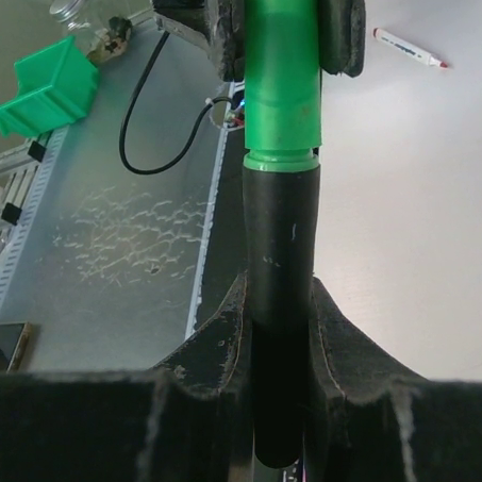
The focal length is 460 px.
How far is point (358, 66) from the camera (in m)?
0.087
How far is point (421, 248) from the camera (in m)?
0.384
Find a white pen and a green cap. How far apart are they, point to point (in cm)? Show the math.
White pen: at (422, 55), depth: about 47.5 cm
Green cap: at (281, 0), depth: about 8.3 cm
Difference across the image: about 20.0 cm
Depth difference = 47.5 - 8.3 = 39.2 cm
Straight-line distance = sqrt(difference across the image^2 + depth difference^2) = sqrt(20.0^2 + 39.2^2) = 44.0 cm
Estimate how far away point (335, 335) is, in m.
0.095
